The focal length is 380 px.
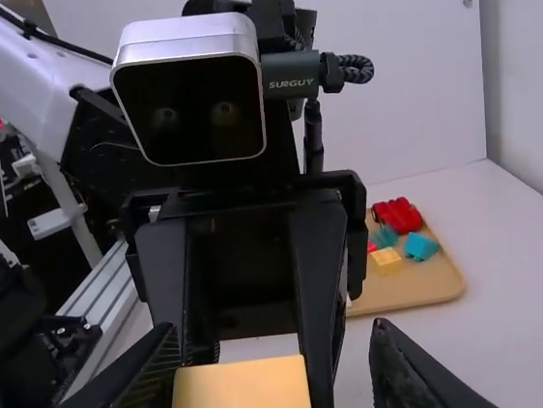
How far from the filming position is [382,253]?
1.774 feet

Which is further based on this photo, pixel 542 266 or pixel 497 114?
pixel 497 114

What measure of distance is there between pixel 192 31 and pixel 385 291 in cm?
45.4

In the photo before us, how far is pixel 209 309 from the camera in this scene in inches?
6.22

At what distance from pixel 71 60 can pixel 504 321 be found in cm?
47.2

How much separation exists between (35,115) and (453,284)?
471 millimetres

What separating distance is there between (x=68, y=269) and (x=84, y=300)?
74.6cm

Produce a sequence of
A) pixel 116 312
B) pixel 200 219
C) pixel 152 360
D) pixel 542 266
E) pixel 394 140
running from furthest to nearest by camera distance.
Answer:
pixel 394 140 → pixel 116 312 → pixel 542 266 → pixel 200 219 → pixel 152 360

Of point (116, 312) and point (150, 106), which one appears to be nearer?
point (150, 106)

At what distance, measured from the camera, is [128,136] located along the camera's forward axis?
0.216 m

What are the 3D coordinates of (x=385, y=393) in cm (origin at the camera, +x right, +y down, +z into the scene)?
(2.5, 4.2, 8.4)

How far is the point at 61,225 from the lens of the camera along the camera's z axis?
1.092 meters

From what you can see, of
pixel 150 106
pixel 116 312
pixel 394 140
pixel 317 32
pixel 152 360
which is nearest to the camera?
pixel 152 360

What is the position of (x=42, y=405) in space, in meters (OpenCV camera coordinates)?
(-0.252, 0.221, 0.412)

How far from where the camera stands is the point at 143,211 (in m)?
0.160

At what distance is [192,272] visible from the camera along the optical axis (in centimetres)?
13.1

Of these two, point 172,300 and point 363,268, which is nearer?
point 172,300

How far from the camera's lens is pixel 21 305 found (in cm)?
38.4

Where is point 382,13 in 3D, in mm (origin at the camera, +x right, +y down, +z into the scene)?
(202, -349, 686)

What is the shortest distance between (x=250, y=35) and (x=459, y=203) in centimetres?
64.2

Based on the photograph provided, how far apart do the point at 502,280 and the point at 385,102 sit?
0.416 meters

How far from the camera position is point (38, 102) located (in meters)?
0.223

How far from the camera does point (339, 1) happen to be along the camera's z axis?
0.680 m
